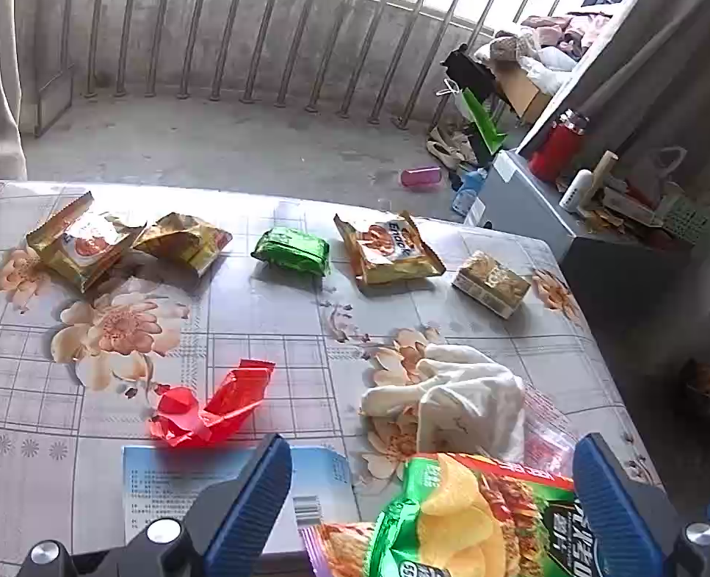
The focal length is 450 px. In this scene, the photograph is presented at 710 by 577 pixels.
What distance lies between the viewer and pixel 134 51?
1.562 m

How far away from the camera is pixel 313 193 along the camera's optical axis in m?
1.432

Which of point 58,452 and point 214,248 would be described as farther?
point 214,248

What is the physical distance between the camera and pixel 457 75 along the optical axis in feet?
4.649

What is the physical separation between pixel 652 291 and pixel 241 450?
124.3cm

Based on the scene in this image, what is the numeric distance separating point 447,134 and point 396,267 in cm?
175.5

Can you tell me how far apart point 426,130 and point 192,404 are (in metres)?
2.028

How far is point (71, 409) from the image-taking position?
0.904 feet

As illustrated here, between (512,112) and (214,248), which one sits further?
(512,112)

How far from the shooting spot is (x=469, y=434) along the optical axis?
1.039 feet

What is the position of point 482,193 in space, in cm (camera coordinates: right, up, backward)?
(33.0, 25.4, -114.0)

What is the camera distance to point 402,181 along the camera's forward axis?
1.622 m

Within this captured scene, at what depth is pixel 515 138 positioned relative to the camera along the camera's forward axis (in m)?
1.307

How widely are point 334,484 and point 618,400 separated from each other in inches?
13.45

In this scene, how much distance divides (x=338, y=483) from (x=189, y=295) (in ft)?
0.695

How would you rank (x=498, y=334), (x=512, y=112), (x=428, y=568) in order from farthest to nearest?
(x=512, y=112) > (x=498, y=334) > (x=428, y=568)

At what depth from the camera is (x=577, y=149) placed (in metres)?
0.937

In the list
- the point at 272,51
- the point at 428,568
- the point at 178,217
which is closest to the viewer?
the point at 428,568

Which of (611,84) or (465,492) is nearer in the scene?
(465,492)

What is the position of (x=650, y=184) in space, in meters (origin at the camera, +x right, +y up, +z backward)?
(0.799, 0.309, -1.033)

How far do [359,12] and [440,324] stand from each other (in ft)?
5.575

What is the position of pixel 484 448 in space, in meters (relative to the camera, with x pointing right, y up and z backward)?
(0.097, -0.122, -0.321)

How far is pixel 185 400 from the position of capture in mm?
279
